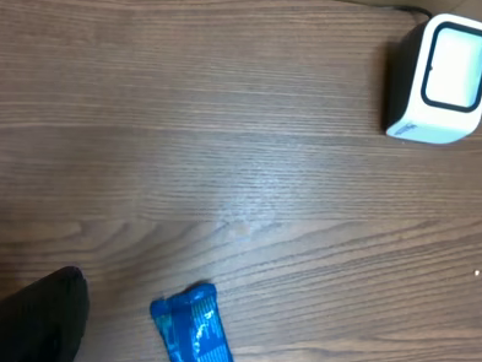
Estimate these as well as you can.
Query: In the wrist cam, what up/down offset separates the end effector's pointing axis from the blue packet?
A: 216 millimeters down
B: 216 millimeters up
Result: A: 216 millimeters down
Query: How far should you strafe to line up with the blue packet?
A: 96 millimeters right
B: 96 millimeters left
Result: B: 96 millimeters left
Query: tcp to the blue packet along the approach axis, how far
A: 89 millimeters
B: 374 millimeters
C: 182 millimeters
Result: C: 182 millimeters
